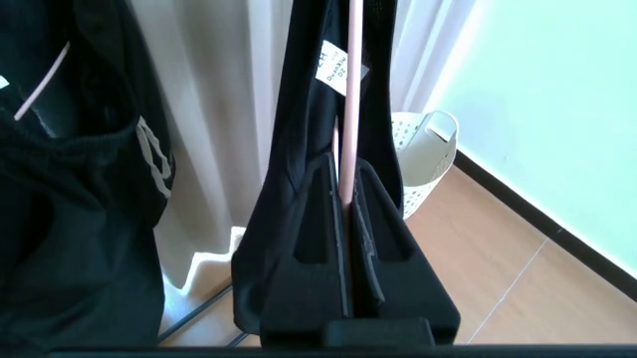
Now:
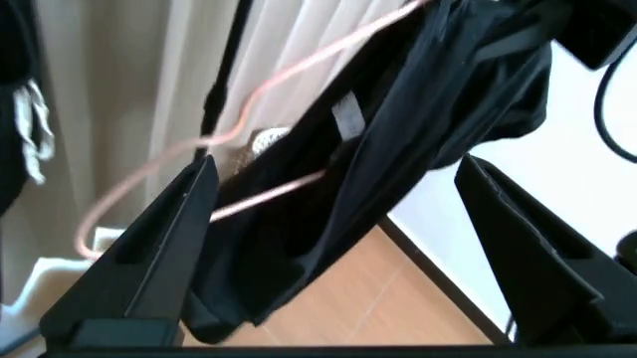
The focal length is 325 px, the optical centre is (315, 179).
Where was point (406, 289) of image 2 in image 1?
[549, 275]
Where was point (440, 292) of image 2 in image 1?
[600, 278]
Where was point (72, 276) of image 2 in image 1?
[219, 267]
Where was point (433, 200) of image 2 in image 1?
[574, 167]
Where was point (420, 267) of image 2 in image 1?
[567, 248]
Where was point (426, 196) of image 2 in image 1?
[564, 163]
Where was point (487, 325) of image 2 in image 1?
out of view
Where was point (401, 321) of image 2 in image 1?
[545, 311]
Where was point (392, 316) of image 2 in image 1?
[532, 305]
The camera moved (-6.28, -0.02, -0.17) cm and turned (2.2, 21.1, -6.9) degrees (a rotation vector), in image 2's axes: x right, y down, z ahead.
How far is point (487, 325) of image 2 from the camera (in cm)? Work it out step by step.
In image 1: out of view, so can't triangulate
Depth ≈ 146.6 cm
